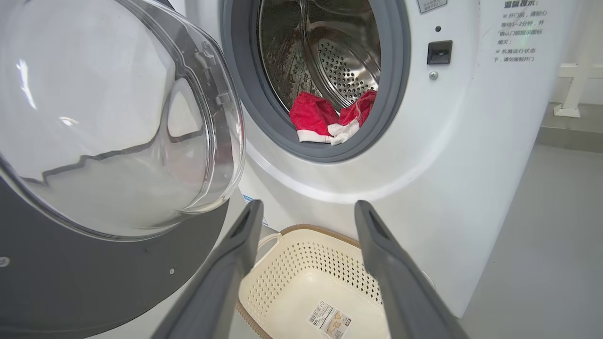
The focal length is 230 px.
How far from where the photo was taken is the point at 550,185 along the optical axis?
63.1 centimetres

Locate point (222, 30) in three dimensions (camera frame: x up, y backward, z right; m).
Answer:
(0.248, -0.404, -0.141)

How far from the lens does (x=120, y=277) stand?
9.02 inches

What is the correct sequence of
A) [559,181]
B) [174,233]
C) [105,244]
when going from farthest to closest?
[559,181] → [174,233] → [105,244]

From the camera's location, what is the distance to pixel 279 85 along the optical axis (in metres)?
0.553

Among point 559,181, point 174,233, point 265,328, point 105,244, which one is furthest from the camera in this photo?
point 559,181

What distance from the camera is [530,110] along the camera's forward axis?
0.200 meters

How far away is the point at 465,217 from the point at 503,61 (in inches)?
7.59

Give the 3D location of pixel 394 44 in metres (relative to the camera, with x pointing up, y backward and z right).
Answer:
(0.140, -0.255, 0.104)

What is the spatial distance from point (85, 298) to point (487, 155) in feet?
1.378

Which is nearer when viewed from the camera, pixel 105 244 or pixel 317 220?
pixel 105 244

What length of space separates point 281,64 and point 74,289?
560mm

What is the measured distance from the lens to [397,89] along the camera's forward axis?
279 millimetres

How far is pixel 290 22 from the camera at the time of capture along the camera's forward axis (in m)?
0.579

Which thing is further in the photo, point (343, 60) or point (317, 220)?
point (343, 60)

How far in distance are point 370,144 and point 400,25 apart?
0.523 feet

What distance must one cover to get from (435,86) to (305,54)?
1.589 feet

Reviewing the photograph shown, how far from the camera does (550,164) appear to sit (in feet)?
2.271

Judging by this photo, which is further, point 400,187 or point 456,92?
point 400,187

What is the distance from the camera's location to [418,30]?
0.236 metres

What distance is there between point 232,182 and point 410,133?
251mm

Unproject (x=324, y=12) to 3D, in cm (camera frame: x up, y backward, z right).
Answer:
(40.3, -58.1, 5.8)

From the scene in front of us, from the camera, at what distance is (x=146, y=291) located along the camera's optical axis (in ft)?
0.851
